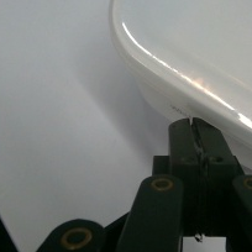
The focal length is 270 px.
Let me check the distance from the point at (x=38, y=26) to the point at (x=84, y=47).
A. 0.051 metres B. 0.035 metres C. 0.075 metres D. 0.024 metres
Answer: B. 0.035 metres
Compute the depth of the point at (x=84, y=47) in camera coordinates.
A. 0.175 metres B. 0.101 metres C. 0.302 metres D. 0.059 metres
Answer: A. 0.175 metres
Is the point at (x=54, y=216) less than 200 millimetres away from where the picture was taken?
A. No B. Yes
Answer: B. Yes
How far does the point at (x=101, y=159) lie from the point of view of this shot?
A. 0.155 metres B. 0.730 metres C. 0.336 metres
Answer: A. 0.155 metres
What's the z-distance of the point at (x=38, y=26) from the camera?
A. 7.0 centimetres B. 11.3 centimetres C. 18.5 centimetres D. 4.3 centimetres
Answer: C. 18.5 centimetres
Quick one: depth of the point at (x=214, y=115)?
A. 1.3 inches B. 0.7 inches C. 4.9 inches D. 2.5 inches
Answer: C. 4.9 inches
